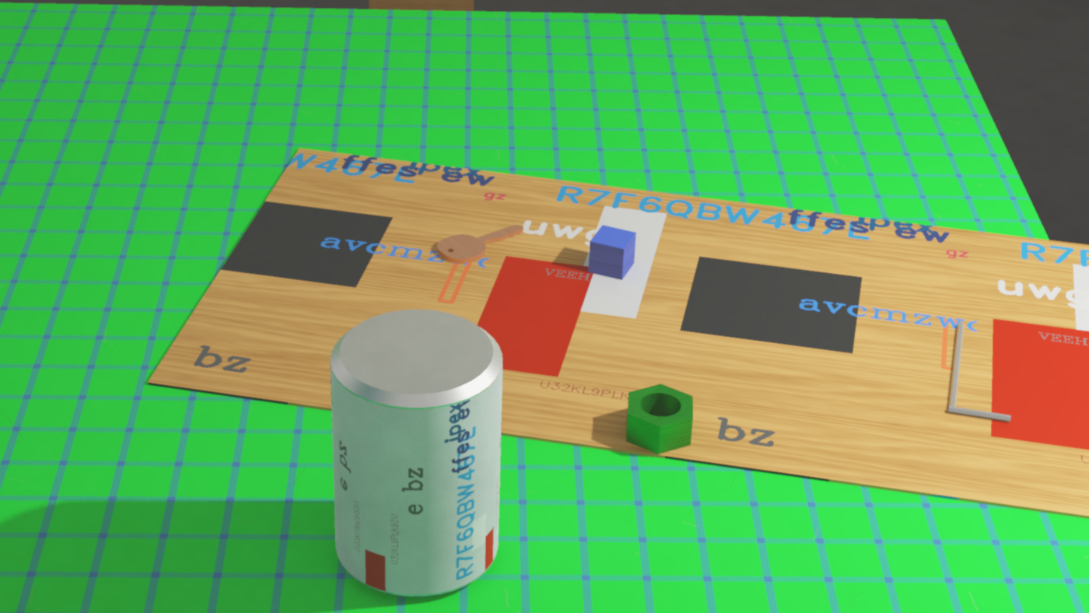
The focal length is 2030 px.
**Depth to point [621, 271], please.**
113.0 cm.

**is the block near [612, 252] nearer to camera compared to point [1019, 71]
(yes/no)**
Yes.

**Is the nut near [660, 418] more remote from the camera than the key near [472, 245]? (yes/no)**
No.

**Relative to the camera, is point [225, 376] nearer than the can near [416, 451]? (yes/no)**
No.

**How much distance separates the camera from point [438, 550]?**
88.4 cm.

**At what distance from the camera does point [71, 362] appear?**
104.9 cm.

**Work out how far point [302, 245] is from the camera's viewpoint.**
115.4 cm.

